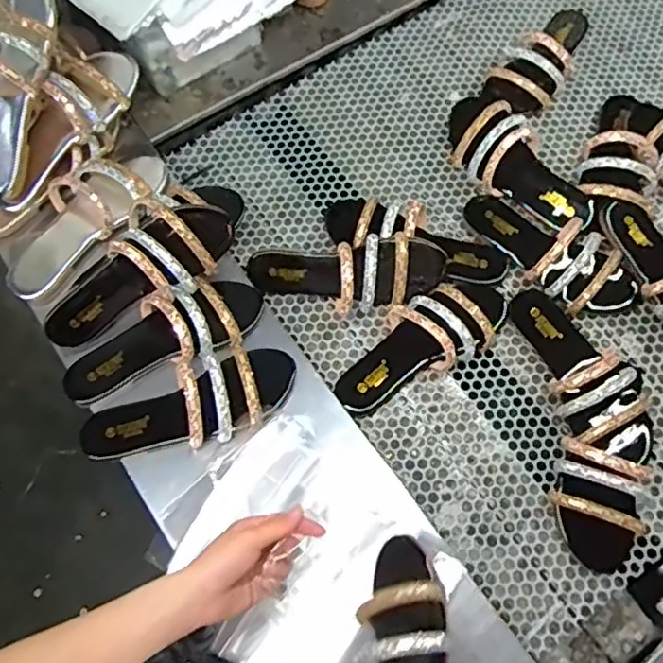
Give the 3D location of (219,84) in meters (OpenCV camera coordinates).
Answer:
(-0.162, -0.358, 0.915)

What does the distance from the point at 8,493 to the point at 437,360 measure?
1166mm

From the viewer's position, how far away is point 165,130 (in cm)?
90.3

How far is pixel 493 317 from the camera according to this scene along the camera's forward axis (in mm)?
806

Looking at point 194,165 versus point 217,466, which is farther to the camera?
point 194,165

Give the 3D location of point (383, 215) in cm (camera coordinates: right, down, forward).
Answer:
(6.7, -14.9, 80.7)

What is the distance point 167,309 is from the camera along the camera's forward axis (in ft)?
2.381

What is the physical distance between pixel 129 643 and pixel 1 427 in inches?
49.30

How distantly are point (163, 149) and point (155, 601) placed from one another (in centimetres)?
64.2

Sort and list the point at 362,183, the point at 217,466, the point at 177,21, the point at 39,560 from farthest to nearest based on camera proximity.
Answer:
1. the point at 39,560
2. the point at 362,183
3. the point at 177,21
4. the point at 217,466

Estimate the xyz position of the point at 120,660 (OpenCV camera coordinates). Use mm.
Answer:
(-160, 250, 483)

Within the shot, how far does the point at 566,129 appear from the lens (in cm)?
90.4

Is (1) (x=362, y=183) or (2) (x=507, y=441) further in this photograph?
(1) (x=362, y=183)

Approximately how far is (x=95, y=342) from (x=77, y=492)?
829 mm

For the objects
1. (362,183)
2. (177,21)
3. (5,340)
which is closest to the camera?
(177,21)

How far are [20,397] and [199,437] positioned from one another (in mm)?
1097

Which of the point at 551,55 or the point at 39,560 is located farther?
the point at 39,560

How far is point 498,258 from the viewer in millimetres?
837

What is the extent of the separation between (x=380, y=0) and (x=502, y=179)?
34.9 centimetres

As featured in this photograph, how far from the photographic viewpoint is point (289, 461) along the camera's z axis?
2.315 ft

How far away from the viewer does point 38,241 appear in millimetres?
815

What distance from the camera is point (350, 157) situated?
907mm

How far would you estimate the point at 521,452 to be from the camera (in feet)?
2.450
